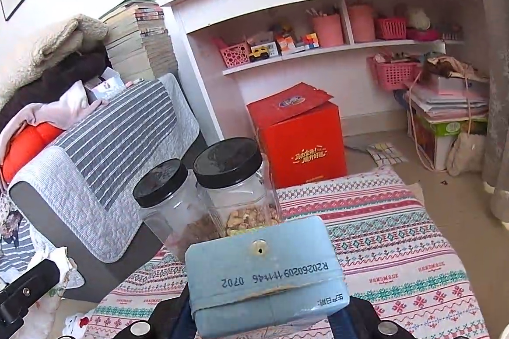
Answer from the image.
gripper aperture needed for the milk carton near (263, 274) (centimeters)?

Roughly 3.4 cm.

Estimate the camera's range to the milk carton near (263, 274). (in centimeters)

The depth is 8.7 cm.

